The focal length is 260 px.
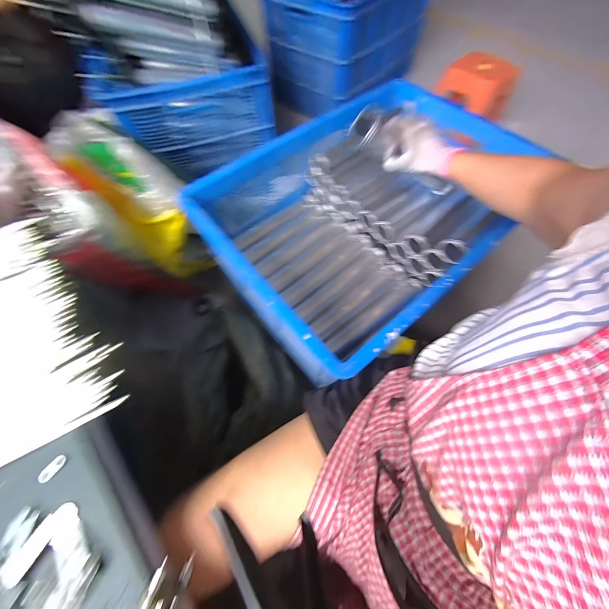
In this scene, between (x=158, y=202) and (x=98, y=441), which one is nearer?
(x=98, y=441)

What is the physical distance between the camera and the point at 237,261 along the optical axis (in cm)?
52.5

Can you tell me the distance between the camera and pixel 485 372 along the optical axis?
0.705ft

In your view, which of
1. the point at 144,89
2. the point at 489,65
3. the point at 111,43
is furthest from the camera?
the point at 489,65

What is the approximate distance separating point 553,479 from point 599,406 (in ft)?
0.17

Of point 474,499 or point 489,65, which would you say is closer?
point 474,499

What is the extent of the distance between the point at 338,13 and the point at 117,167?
54.50 inches

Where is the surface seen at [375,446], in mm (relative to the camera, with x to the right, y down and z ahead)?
(98, 195, 355)

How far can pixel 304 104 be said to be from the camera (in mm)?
1776

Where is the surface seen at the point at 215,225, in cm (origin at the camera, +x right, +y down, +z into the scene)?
(-19.4, -17.2, 56.2)

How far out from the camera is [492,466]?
0.648 feet

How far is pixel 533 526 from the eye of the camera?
0.545 feet

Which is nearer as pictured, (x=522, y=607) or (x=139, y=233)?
(x=522, y=607)

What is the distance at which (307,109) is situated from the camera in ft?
6.00

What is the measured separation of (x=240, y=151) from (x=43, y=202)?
0.79 metres

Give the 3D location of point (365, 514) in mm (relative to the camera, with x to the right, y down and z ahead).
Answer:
(82, 285, 352)

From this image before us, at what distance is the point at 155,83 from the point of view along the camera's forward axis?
887 mm

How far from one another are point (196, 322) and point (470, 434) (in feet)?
3.24

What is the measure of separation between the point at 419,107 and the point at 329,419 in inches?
37.72

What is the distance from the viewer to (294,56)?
151.6cm

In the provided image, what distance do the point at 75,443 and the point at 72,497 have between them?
0.06m

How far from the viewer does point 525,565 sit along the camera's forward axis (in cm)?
17.8

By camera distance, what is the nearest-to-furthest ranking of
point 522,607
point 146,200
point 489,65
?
point 522,607
point 146,200
point 489,65
